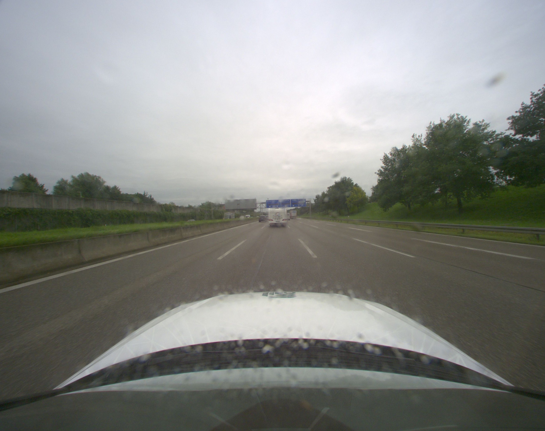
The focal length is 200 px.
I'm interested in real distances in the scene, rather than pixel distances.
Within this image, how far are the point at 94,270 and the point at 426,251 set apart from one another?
11.6 m

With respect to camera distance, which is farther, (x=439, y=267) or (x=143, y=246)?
(x=143, y=246)

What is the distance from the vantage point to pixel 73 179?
70193 mm

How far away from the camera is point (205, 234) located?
57.2 ft

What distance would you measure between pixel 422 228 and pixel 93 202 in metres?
53.4

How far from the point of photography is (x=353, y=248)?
9.35 meters

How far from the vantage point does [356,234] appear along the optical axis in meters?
15.8

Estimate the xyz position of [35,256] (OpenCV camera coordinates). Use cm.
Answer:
(-657, 114, 558)

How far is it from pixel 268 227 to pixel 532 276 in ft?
78.0

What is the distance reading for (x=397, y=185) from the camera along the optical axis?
36.3 metres

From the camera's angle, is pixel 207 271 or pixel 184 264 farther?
pixel 184 264

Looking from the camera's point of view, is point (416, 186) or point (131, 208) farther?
point (131, 208)

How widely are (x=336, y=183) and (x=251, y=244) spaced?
65.5 metres

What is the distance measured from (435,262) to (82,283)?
383 inches

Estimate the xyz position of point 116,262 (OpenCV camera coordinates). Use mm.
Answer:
(-5343, 1606, 6819)

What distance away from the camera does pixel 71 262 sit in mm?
6359

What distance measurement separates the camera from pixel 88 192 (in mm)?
55935

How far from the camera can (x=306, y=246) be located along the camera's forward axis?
9.95 m

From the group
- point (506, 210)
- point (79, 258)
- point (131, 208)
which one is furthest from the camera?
point (131, 208)

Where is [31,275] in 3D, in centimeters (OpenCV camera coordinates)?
(-636, 157, 528)

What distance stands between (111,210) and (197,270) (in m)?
49.7

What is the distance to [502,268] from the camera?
567cm

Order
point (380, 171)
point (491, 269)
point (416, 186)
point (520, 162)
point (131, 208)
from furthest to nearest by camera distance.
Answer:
point (131, 208), point (380, 171), point (416, 186), point (520, 162), point (491, 269)
